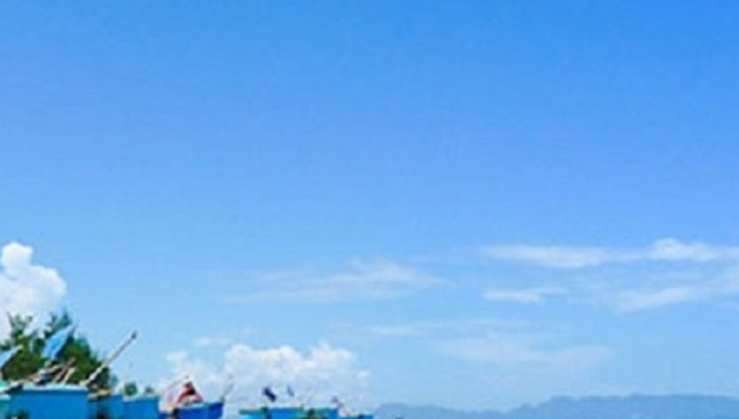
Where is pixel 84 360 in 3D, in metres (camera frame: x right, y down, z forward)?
(-14.29, 7.55, 55.24)

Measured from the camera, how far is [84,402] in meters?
25.2

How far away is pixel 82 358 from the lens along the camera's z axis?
181 ft

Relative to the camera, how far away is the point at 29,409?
23.2 meters

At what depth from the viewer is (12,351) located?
2493cm

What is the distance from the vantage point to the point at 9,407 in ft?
66.6

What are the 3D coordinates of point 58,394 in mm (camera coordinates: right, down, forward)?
(-6796, 4041, 24098)

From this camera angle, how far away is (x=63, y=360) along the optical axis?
50285 mm

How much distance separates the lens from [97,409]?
1428 inches

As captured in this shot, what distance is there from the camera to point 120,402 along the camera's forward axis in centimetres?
3805
